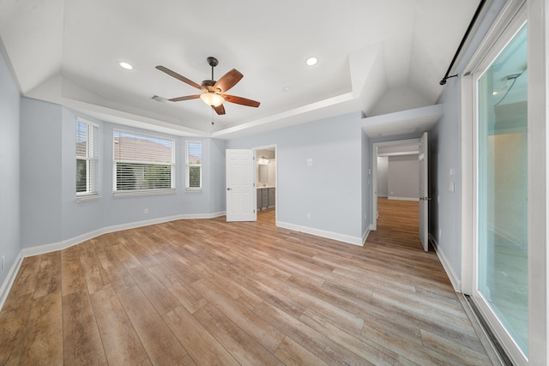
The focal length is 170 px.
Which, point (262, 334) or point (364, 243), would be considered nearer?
point (262, 334)

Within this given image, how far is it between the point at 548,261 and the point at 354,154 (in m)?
2.46

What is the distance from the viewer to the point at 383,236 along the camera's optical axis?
3.53 m

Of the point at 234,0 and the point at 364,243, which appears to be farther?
the point at 364,243

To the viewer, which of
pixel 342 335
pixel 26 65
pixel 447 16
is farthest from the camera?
pixel 26 65

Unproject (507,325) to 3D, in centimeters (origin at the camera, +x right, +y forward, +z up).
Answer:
(175, 128, -107)

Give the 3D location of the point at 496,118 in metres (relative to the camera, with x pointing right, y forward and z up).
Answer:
(2.00, 1.54, 0.58)

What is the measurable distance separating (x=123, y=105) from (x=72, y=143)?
1.28 m

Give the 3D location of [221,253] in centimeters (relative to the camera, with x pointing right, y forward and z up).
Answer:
(-86, 276, -114)

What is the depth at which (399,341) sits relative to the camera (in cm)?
126

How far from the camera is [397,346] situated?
1218 millimetres

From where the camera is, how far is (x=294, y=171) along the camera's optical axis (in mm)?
3918

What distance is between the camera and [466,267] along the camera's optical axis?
177 centimetres

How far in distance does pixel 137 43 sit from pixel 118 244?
10.6ft

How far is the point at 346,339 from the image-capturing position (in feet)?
4.19

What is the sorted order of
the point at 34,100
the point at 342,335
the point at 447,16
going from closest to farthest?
the point at 342,335 → the point at 447,16 → the point at 34,100

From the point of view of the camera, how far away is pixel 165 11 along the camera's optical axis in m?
1.75

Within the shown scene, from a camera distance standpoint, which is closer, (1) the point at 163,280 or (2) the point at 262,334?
(2) the point at 262,334

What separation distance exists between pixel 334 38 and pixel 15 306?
4.34 metres

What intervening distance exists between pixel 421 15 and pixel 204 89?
2.54 m

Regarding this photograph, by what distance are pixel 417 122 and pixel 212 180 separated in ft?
16.3

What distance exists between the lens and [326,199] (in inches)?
136

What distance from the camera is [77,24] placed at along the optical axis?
1.90 meters
